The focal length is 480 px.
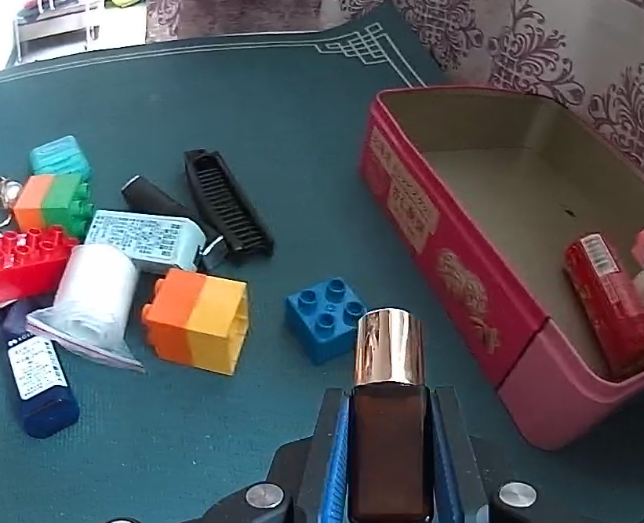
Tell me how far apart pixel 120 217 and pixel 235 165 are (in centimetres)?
11.3

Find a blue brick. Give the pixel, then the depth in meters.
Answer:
[324, 317], 0.221 meters

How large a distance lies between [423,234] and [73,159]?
0.240 meters

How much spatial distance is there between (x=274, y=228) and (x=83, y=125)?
0.208 meters

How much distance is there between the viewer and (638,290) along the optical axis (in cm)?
23.8

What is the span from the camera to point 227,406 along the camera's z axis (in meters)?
0.206

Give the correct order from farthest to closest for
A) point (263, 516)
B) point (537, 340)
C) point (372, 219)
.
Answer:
point (372, 219) → point (537, 340) → point (263, 516)

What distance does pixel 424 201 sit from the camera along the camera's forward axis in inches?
10.14

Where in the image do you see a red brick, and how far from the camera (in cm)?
[16,262], 20.4 cm

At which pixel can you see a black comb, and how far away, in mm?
(228, 203), 283 mm

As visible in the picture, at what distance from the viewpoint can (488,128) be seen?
369 mm

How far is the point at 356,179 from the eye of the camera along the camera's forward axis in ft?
1.101

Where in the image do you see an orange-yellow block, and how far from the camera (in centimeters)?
(201,321), 20.0 centimeters

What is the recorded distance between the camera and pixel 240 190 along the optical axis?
0.941ft

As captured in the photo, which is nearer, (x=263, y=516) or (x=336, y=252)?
(x=263, y=516)

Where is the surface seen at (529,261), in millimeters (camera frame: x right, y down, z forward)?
(133, -1, 290)

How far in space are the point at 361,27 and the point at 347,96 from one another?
16.4cm

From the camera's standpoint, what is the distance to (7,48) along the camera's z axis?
237.3cm

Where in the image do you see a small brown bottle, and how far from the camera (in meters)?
[390,466], 0.101 meters

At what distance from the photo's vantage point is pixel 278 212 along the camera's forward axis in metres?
0.302

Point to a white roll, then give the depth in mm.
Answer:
(99, 290), 202 mm

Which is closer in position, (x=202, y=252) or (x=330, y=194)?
(x=202, y=252)

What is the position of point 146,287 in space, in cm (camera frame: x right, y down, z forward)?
(-9.4, 1.3, 24.4)
